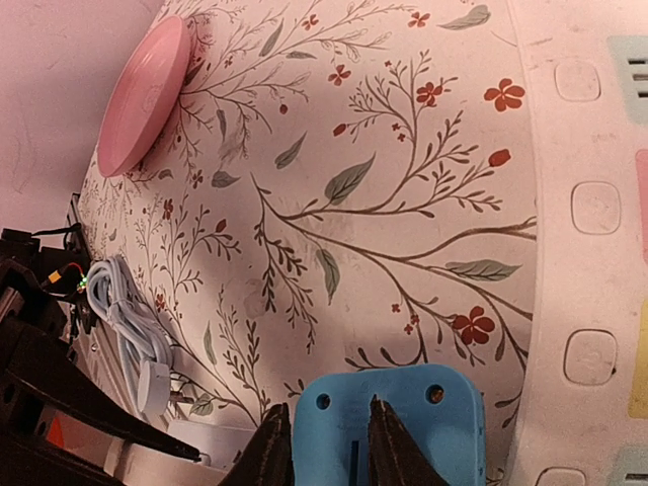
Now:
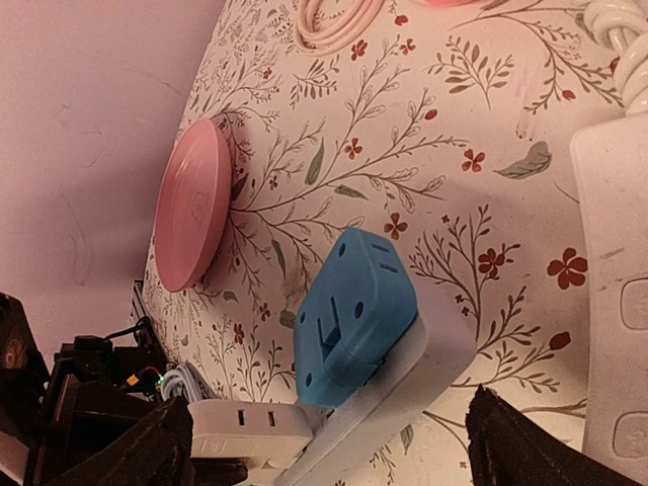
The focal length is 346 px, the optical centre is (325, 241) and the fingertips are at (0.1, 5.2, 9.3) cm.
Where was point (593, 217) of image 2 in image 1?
[523, 20]
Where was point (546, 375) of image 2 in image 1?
[487, 192]
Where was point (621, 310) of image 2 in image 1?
[556, 85]
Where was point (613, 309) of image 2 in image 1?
[547, 84]
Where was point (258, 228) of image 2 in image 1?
[206, 103]
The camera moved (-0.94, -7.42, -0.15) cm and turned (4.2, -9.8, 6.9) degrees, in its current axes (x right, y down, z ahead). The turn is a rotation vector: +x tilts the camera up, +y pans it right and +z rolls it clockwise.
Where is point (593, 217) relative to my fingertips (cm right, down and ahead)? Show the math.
Same point in image 1: (523, 20)
Lens distortion: too large to triangulate
Estimated depth ~ 8.8 cm
Right of the camera ~ 8.6 cm
Down from the camera ~ -0.8 cm
From the fingertips = (right, down, depth) - fingertips = (8.6, -0.8, 8.8) - (0.1, 5.2, 9.3) = (8.5, -6.0, -0.5) cm
Between the fingers? no
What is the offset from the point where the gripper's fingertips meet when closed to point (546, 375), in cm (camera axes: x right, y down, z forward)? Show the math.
Same point in image 1: (487, 192)
Lens distortion: too large to triangulate
Estimated depth ~ 11.5 cm
Right of the camera ~ 9.1 cm
Down from the camera ~ 5.5 cm
From the fingertips = (right, down, depth) - fingertips = (9.1, 5.5, 11.5) - (0.1, 5.2, 9.3) = (9.0, 0.3, 2.2) cm
Between the fingers? no
